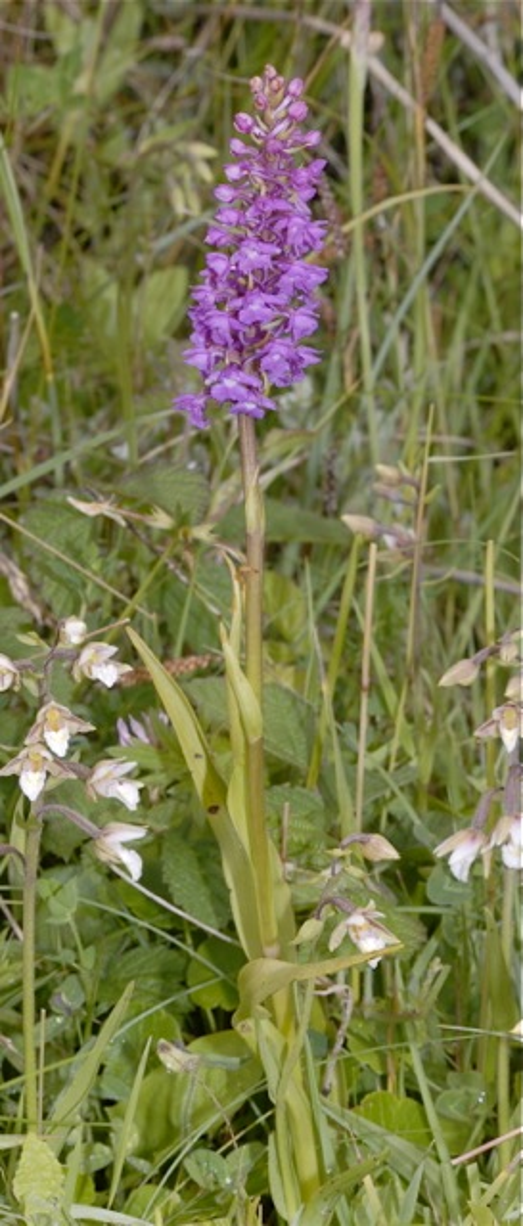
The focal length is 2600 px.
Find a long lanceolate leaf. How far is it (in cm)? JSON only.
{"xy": [209, 795], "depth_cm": 76.3}
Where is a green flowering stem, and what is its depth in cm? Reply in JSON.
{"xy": [255, 682], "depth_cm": 75.0}
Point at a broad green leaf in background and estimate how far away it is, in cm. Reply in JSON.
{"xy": [39, 1182], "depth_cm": 76.0}
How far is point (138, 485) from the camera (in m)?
1.004
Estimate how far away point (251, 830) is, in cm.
76.3
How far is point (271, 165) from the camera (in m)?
0.721
